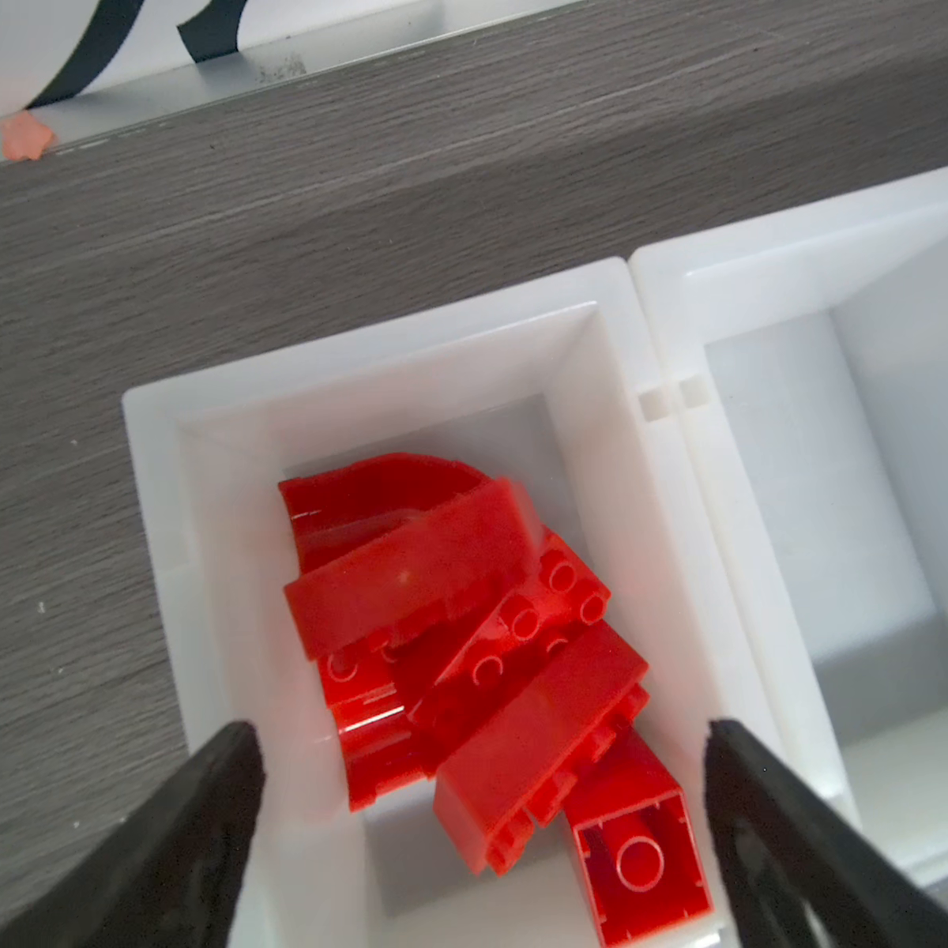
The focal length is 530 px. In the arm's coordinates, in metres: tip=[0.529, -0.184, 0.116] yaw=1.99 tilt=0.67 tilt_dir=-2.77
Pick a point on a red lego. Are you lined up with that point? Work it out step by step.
Red lego: at (628, 818)
Spot straight below the gripper: (464, 689)
Offset right in the image ≈ 0.044 m
Offset up in the image ≈ -0.031 m
Image right, in the arm's axes = (cos(yaw), sin(yaw)) = (cos(1.99), sin(1.99)) = (-0.407, 0.913)
Image up, in the arm's axes = (-sin(yaw), cos(yaw)) = (-0.913, -0.407)
Move = offset right × image right + offset up × image up = 0.044 × (-0.407, 0.913) + (-0.031) × (-0.913, -0.407) = (0.010, 0.053) m
Goal = tip + move = (0.529, -0.184) + (0.010, 0.053) = (0.539, -0.131) m
Length of the move = √(0.010² + 0.053²) = 0.054 m
Lined up (within 0.02 m)? 0.054 ≥ 0.02, so no
